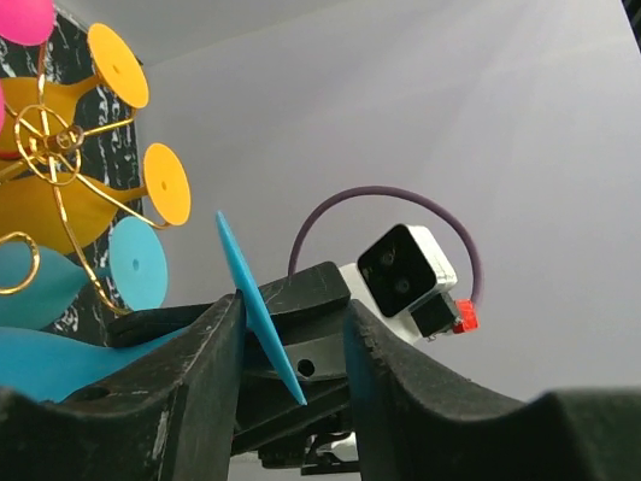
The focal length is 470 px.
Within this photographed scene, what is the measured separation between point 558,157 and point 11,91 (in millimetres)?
782

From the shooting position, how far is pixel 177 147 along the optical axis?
1.020 m

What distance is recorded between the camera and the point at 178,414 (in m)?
0.070

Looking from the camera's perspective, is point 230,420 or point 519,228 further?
point 519,228

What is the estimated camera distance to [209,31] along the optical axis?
100.5cm

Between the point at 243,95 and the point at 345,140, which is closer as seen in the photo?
the point at 345,140

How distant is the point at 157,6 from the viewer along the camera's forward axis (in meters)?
0.905

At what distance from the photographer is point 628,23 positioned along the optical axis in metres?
0.810

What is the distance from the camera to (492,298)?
0.810 metres

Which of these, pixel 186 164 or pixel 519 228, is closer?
pixel 519 228

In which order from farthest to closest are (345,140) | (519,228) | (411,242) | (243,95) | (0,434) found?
(243,95), (345,140), (519,228), (411,242), (0,434)

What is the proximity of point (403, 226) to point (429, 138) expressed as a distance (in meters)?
0.657

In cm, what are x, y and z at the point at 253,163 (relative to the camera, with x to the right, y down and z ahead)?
(-13.7, -15.8, 96.3)

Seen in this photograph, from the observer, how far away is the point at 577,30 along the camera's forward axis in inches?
32.76

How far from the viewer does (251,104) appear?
3.247 feet

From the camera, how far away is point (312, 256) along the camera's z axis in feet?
2.958

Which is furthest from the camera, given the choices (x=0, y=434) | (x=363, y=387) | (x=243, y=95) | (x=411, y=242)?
(x=243, y=95)

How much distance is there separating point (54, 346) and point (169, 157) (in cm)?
29.7

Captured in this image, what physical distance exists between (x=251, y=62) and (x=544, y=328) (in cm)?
77.1

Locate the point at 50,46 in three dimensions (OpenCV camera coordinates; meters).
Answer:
(-0.465, -0.333, 0.784)

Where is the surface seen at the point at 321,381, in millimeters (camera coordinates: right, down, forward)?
(0, 65, 218)

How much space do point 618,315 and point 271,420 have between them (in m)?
0.732

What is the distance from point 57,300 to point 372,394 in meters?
0.339
